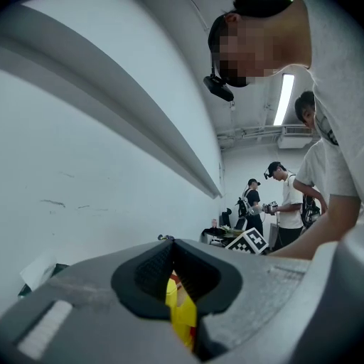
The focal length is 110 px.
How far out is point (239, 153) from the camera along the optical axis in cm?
330.5

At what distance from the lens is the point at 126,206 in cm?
44.8

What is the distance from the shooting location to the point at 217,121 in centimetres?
240.6

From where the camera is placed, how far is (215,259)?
6.5cm

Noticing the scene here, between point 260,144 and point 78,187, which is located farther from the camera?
point 260,144

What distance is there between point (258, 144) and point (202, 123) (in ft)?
9.515

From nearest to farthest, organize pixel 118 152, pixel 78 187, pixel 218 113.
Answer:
pixel 78 187 < pixel 118 152 < pixel 218 113

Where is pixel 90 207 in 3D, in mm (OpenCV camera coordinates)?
(-330, 94, 299)

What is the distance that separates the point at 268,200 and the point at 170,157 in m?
3.171

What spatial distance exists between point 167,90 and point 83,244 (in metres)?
0.875

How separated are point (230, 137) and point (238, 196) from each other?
1.736 m

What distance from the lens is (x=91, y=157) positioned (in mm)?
314

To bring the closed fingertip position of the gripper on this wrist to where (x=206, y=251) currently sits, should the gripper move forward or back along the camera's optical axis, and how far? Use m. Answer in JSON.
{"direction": "back", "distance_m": 0.031}

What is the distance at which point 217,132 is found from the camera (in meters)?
2.747

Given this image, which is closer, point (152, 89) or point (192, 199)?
point (152, 89)

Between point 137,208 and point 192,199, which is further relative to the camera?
point 192,199

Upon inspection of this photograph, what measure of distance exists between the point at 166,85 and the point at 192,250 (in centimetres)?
78.9

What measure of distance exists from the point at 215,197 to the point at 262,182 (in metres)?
1.554

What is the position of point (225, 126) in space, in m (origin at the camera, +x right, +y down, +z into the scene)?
(1.127, -1.432, 2.535)

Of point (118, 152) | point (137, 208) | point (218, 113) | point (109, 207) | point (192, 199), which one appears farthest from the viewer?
point (218, 113)

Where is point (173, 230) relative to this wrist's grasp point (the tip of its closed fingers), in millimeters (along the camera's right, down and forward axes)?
(-56, 338, 708)

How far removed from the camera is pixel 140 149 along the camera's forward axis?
0.553 meters

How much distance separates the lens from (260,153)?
117.73 inches

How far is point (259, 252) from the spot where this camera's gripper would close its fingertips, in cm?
22.3

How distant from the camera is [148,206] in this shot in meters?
0.586

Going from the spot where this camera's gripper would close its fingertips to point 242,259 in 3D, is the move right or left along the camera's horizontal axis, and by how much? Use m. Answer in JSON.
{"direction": "right", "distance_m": 0.048}

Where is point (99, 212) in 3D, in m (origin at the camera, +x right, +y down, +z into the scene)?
(-0.313, 0.119, 0.332)
